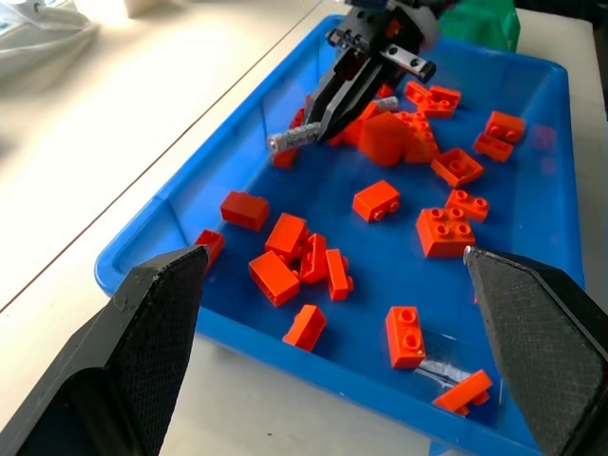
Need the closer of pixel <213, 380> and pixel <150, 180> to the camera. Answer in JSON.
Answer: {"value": "pixel <213, 380>"}
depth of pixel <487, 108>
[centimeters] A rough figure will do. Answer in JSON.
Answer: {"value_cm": 36}
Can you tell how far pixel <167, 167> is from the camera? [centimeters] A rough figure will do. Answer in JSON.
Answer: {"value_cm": 31}
